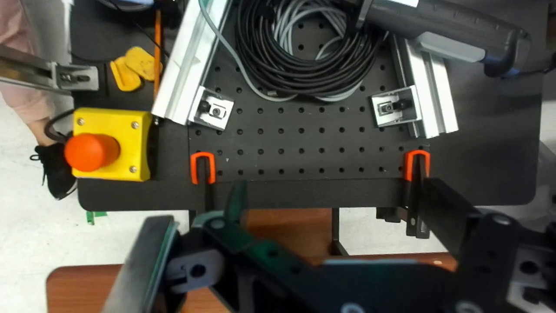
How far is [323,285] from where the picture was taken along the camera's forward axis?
76 millimetres

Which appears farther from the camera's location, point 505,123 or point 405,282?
point 505,123

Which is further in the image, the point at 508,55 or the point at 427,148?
the point at 427,148

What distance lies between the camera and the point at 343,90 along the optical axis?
38.6 cm

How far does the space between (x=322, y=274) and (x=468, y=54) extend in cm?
35.9

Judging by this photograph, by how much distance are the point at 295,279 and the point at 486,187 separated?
451 mm

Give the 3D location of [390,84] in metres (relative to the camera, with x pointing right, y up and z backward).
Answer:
(0.144, 0.095, -0.412)

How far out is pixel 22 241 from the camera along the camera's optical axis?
1.27 m

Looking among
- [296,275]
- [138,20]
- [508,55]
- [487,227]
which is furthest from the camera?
[138,20]

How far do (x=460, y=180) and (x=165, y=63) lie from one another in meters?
0.42

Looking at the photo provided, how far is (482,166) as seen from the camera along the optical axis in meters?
0.43

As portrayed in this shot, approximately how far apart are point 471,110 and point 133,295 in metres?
0.46

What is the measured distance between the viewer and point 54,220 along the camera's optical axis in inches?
50.14

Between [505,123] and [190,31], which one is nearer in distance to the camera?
[190,31]

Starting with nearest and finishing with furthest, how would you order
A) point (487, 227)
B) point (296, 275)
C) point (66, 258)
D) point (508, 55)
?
point (296, 275) → point (487, 227) → point (508, 55) → point (66, 258)

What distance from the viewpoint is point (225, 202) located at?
1.393 ft

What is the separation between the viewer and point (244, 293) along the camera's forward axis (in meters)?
0.10

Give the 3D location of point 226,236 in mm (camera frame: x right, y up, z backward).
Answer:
(-18, -26, -106)

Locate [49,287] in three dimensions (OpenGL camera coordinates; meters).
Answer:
(-0.283, -0.160, -0.394)

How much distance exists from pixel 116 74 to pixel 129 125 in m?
0.09

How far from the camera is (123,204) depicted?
0.42 m

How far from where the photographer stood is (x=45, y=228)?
50.16 inches

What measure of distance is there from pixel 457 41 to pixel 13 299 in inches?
68.26
